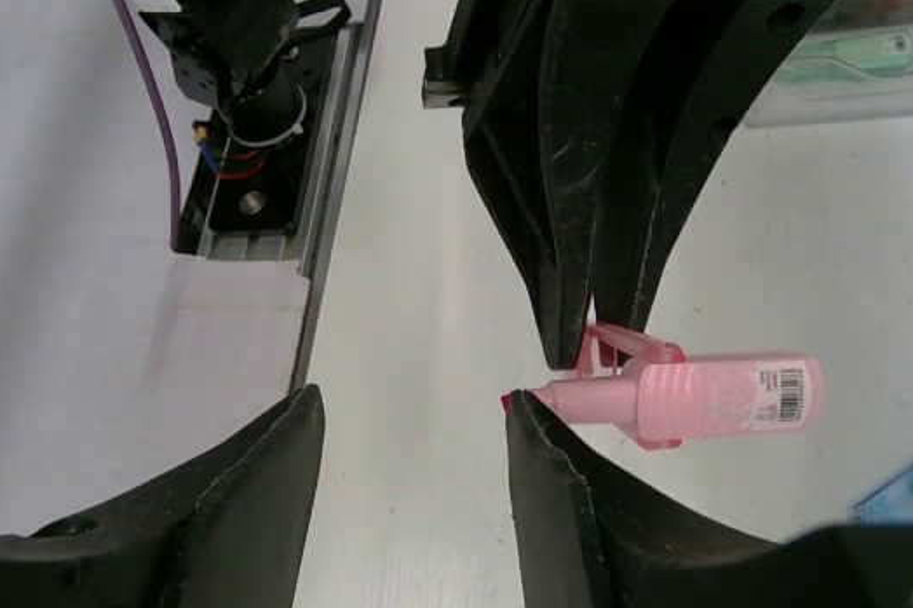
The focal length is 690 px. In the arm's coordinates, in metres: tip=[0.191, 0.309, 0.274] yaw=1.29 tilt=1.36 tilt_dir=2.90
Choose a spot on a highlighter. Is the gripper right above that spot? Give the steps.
Highlighter: pixel (703, 399)
Spot straight below the gripper: (510, 566)
Offset right in the image ≈ 0.065 m
Offset up in the image ≈ 0.006 m
Image right, in the arm's axes = (cos(yaw), sin(yaw)) = (cos(1.29), sin(1.29)) = (0.277, 0.961)
Image up, in the arm's axes = (-sin(yaw), cos(yaw)) = (-0.961, 0.277)
Move = offset right × image right + offset up × image up = 0.065 × (0.277, 0.961) + 0.006 × (-0.961, 0.277) = (0.012, 0.064) m
New position = tip + move = (0.191, 0.309) + (0.012, 0.064) = (0.203, 0.373) m
Length of the move = √(0.012² + 0.064²) = 0.065 m
Lined up (within 0.02 m)? 0.065 ≥ 0.02, so no
